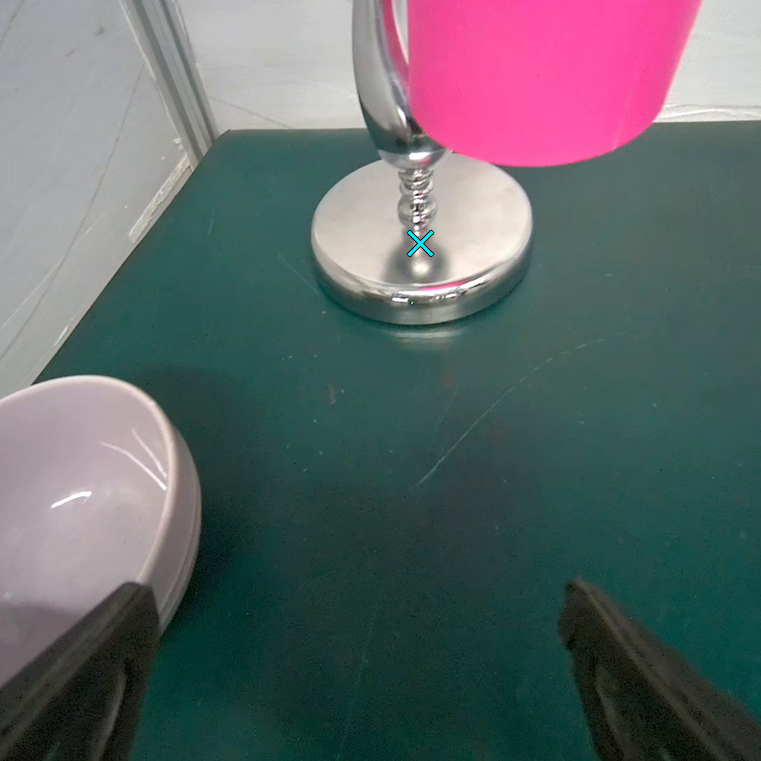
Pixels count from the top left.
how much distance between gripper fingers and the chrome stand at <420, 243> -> 21.0 cm
